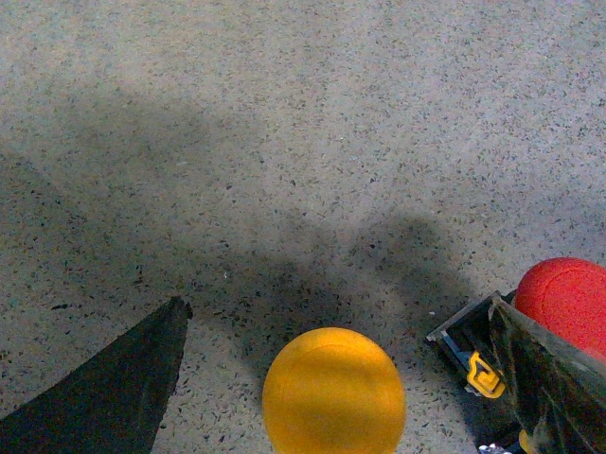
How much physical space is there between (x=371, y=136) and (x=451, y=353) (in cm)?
12.7

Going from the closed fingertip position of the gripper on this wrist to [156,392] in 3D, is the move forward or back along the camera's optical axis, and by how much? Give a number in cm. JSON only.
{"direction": "back", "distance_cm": 1.7}

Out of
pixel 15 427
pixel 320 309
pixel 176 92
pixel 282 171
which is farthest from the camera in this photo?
pixel 176 92

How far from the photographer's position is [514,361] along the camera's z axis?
9.0cm

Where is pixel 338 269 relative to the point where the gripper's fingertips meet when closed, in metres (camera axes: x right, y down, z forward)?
(0.009, -0.004, 0.082)

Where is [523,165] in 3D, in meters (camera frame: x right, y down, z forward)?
(0.127, -0.038, 0.217)

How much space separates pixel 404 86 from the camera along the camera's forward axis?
0.24m

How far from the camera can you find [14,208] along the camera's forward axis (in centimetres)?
19.2

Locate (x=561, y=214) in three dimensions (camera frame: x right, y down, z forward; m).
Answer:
(0.140, -0.010, 0.203)

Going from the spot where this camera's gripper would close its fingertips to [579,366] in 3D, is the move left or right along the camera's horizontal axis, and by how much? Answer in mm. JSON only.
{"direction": "right", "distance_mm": 45}

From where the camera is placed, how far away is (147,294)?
0.17 m

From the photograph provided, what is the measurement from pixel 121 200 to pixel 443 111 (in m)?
0.19

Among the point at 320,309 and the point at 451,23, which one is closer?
the point at 320,309

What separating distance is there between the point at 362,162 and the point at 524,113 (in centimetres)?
11.3

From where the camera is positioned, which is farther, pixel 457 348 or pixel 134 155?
pixel 134 155

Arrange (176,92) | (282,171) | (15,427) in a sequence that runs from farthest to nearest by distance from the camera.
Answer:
(176,92) > (282,171) > (15,427)

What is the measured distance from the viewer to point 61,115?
220 millimetres

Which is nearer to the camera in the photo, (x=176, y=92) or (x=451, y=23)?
(x=176, y=92)

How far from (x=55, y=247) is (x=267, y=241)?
0.10 m

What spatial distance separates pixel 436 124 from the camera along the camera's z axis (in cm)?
22.8

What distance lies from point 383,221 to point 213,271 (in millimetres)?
90

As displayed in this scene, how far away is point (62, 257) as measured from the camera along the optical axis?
182 millimetres

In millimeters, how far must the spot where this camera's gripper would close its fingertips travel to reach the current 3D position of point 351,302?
78

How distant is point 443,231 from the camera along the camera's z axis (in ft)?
0.64

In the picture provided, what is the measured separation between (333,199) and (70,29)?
0.709 ft

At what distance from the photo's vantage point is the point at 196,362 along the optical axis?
164mm

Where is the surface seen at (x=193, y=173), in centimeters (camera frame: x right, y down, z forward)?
(-5.9, -3.2, 20.5)
